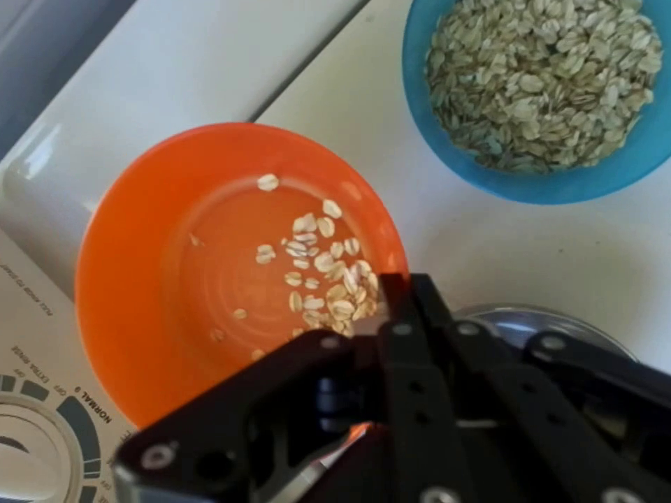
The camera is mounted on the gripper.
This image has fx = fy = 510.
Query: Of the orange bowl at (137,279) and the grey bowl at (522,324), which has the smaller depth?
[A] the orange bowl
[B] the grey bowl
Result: [A]
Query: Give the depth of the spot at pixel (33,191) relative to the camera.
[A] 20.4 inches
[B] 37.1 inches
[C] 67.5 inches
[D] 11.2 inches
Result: [D]
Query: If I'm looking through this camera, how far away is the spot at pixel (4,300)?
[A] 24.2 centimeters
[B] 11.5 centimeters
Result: [A]
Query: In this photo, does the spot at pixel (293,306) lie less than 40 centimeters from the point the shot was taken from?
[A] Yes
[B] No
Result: [A]
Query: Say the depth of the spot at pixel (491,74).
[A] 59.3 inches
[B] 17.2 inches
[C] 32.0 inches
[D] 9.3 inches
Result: [D]
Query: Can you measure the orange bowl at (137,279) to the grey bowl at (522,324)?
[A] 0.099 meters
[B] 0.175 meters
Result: [B]
